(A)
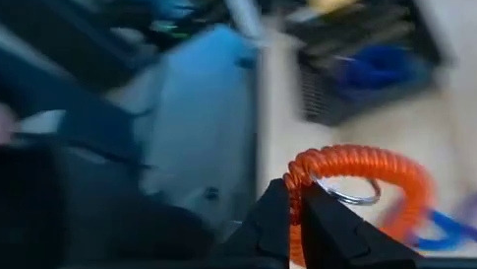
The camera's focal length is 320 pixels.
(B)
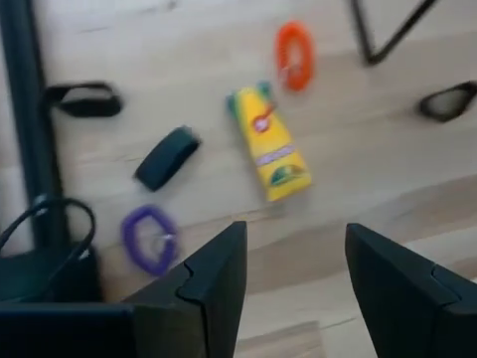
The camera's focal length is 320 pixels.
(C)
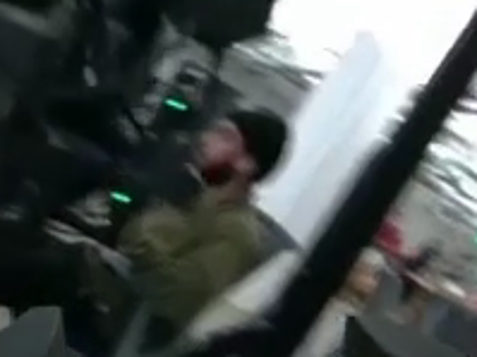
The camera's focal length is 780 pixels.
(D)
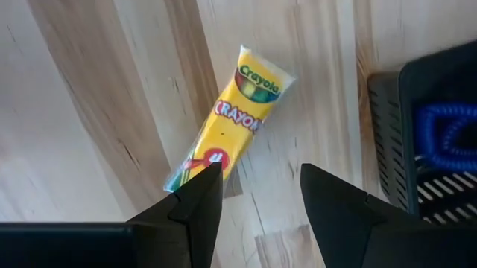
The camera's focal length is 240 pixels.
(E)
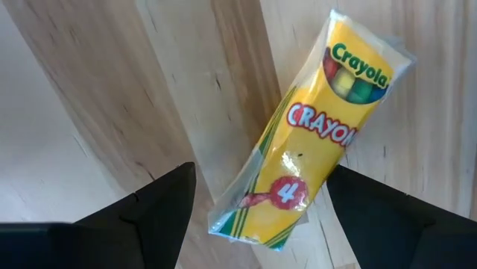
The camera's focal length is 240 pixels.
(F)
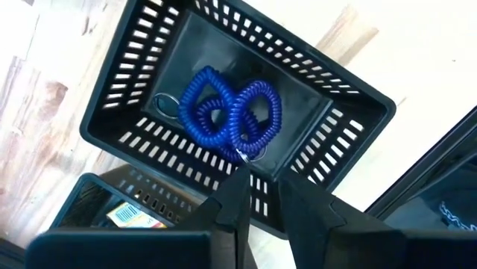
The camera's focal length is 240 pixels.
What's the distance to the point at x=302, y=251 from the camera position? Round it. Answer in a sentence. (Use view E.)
The point at x=302, y=251 appears at a camera distance of 14 cm.
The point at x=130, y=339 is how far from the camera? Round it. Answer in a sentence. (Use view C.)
The distance from the camera to the point at x=130, y=339 comes out to 210 cm.
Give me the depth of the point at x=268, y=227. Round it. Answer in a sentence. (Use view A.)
The depth at the point at x=268, y=227 is 7 cm.
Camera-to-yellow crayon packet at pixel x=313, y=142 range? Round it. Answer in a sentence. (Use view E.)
The yellow crayon packet at pixel x=313, y=142 sits 8 cm from the camera.
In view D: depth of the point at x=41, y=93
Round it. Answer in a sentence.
From where the picture was taken, the point at x=41, y=93 is about 14 cm away.
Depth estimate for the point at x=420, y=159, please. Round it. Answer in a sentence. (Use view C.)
Relative to the camera, the point at x=420, y=159 sits at a depth of 73 cm.
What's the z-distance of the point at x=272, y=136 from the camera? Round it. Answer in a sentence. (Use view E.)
The point at x=272, y=136 lies at roughly 9 cm from the camera.
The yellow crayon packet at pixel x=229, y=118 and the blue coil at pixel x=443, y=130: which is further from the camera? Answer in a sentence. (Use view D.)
Checking the yellow crayon packet at pixel x=229, y=118 against the blue coil at pixel x=443, y=130, the farther from the camera turns out to be the blue coil.
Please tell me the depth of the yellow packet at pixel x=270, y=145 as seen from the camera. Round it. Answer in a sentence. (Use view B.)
The camera sees the yellow packet at pixel x=270, y=145 at a depth of 26 cm.
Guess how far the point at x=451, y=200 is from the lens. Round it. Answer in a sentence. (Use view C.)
The point at x=451, y=200 appears at a camera distance of 459 cm.
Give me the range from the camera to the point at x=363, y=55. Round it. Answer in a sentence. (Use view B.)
The distance from the camera to the point at x=363, y=55 is 29 cm.
